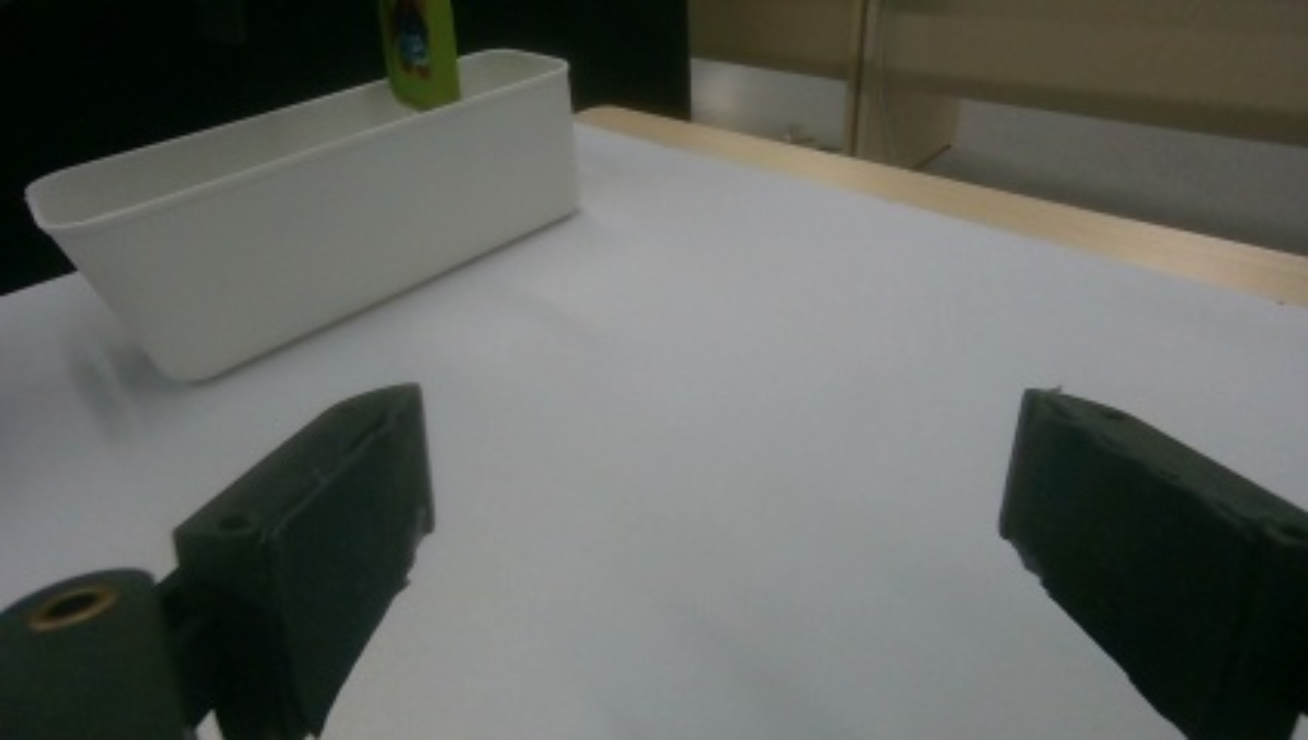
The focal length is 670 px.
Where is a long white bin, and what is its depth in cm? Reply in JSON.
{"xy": [251, 226], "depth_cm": 31.9}
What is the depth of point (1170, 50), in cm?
125.5
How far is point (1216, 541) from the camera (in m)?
0.061
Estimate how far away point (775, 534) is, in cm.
23.6
